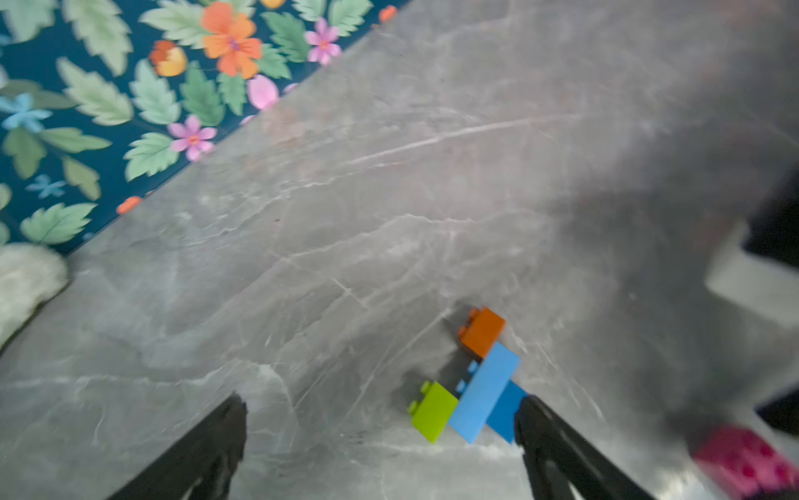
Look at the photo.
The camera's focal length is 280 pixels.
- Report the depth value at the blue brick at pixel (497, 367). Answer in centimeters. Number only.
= 19.5
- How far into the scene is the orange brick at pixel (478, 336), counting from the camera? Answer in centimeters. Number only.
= 20.7
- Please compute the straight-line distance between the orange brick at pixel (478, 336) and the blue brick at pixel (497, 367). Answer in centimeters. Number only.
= 2.3
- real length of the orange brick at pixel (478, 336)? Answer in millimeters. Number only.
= 33
